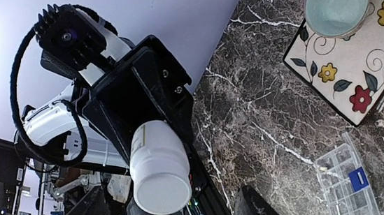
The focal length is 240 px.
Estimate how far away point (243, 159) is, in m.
0.476
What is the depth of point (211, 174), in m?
0.551
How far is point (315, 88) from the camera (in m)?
0.354
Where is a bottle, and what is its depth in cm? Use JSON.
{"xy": [159, 167], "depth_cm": 10.8}
